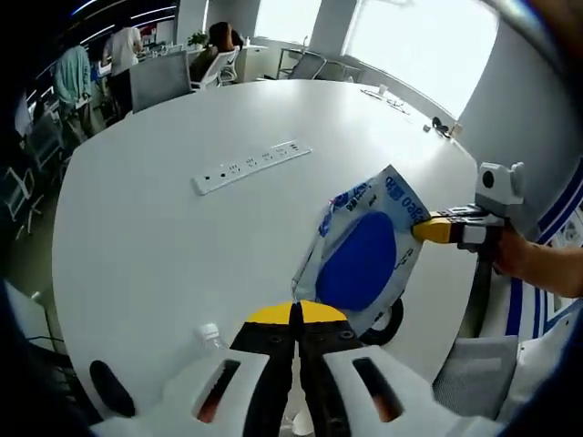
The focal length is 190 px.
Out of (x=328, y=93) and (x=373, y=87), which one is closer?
(x=328, y=93)

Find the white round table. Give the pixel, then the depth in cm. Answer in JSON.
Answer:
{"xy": [182, 246], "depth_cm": 26.6}

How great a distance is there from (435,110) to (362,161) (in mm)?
2020

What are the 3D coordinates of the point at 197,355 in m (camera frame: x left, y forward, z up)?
(0.132, 0.180, -0.183)

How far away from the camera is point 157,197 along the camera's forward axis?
0.31 m

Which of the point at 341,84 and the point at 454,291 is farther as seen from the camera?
the point at 341,84

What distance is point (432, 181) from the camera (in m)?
0.55

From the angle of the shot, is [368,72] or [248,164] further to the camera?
[368,72]

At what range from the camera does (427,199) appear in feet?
1.56

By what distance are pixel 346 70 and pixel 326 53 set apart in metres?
0.69

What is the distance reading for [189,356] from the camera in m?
0.18

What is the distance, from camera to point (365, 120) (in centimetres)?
71.2

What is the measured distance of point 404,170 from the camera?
0.54 m

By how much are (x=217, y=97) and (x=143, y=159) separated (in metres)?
0.42

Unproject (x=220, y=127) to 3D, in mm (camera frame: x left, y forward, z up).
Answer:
(215, 472, 254)

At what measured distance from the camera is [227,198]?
337mm

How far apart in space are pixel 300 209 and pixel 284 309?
10.65 inches

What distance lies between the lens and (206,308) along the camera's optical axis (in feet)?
0.73

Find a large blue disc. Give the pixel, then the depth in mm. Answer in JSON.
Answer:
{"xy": [364, 250], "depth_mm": 180}
